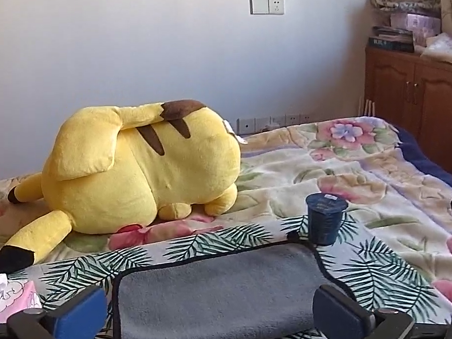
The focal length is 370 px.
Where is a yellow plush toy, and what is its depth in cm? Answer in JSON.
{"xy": [141, 180], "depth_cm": 64.9}
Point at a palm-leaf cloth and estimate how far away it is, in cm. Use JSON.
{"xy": [372, 272], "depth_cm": 50.0}
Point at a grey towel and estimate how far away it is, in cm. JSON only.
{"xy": [213, 300], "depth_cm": 45.6}
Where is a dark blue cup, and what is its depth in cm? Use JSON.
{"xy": [324, 217], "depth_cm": 54.2}
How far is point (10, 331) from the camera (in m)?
0.082
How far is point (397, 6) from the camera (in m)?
1.456
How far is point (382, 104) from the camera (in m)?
1.730
